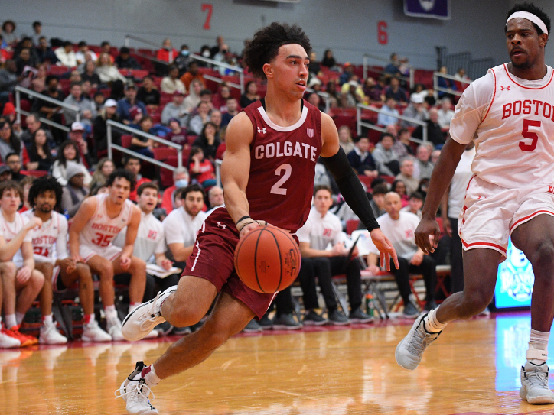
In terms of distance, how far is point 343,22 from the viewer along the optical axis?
23284 millimetres

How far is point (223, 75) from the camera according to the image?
17.9 meters

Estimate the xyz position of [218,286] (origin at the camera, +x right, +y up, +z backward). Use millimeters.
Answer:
(-284, -382, -3412)

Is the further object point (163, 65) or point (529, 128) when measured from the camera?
point (163, 65)

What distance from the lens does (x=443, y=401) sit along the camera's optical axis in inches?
143

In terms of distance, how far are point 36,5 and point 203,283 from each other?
17.5 m

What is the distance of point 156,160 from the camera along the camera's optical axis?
38.8 feet

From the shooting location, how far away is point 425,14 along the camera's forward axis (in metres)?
23.9

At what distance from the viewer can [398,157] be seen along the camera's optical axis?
47.2ft

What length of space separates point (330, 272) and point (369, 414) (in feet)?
16.5

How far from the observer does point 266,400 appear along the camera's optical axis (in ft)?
12.6

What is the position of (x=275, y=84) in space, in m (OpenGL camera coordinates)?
(-0.01, 0.64, -3.64)

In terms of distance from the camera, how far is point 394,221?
9079mm

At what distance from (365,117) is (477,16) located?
10.8 m

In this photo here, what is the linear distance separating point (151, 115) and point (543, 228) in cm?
1191

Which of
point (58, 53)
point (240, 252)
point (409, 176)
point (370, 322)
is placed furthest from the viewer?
point (58, 53)

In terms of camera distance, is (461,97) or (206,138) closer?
(461,97)

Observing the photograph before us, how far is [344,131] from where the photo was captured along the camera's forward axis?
523 inches

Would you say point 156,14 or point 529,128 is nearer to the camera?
point 529,128

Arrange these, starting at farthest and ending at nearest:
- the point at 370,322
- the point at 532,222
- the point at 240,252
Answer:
the point at 370,322, the point at 532,222, the point at 240,252

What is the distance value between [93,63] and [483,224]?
13237 millimetres

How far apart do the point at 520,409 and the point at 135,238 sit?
502cm

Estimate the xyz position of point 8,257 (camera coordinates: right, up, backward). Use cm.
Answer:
(-265, -50, -697)
